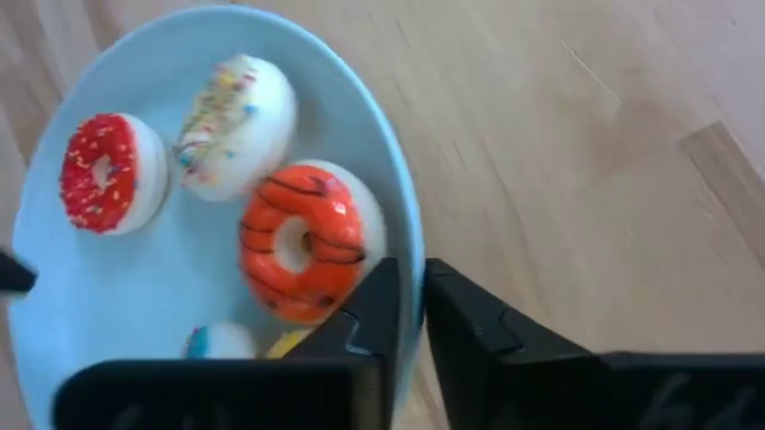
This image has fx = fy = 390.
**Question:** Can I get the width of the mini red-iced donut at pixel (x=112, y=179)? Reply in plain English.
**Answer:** 1.7 inches wide.

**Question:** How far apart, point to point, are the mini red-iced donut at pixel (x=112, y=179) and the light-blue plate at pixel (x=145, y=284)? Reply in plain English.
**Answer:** They're about 1.8 inches apart.

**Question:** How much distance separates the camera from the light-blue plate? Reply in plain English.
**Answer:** That's 6.3 inches.

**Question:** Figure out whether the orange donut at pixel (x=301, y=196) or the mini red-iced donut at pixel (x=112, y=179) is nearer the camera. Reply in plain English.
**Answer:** That would be the orange donut.

